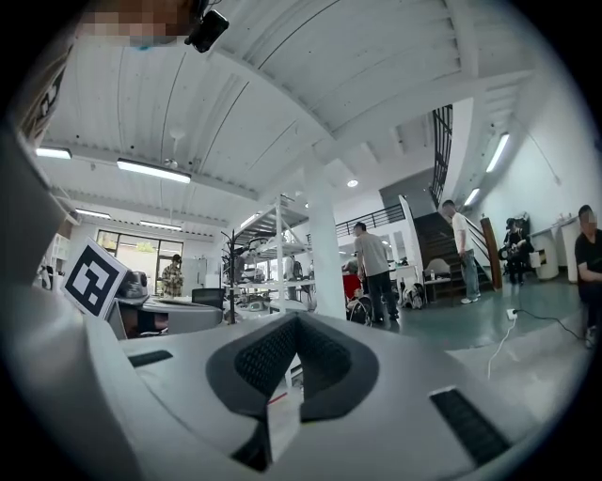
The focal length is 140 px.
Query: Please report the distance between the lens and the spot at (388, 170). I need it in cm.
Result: approximately 534.3cm
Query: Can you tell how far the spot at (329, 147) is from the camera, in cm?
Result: approximately 154.4cm
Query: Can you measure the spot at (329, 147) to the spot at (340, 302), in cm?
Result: approximately 179.2cm
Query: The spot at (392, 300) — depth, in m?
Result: approximately 1.599m
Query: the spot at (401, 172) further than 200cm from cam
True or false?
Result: true
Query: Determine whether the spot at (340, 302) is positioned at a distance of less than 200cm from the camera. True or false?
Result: true
